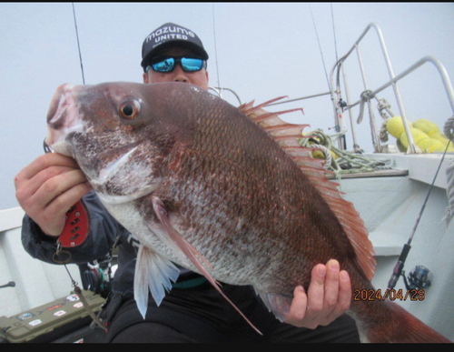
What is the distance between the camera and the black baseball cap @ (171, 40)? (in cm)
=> roughly 90.4 centimetres
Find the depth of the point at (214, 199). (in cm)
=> roughly 54.7 centimetres
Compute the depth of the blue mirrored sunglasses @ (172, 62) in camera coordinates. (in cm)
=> roughly 92.8 centimetres
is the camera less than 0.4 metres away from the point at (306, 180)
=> no
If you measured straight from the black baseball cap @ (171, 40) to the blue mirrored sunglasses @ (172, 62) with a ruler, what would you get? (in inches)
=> roughly 2.1 inches
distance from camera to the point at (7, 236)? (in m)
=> roughly 1.352 metres
